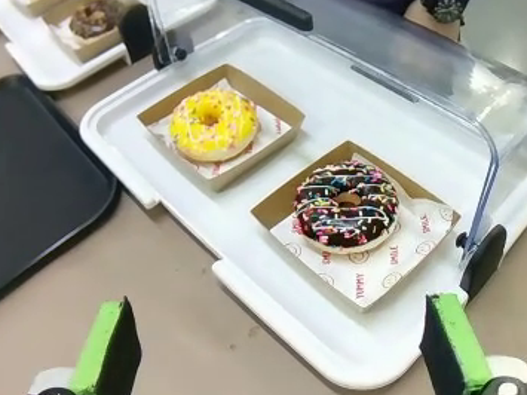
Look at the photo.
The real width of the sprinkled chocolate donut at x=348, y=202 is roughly 9.2 centimetres.
